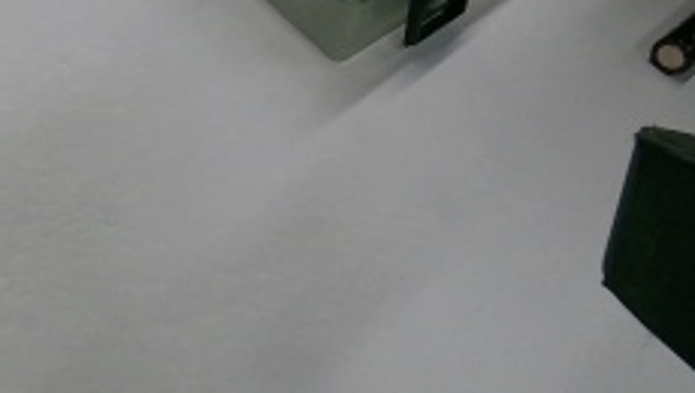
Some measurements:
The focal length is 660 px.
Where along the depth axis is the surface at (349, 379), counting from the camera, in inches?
Its depth is about 7.0 inches.
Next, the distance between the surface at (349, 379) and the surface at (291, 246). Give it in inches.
Just about 1.6 inches.
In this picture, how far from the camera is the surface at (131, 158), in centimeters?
That's 19.9 centimeters.
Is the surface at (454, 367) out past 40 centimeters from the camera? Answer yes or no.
no
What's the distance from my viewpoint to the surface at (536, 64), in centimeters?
Maybe 24.3 centimeters.
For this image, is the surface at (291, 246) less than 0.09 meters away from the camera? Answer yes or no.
no
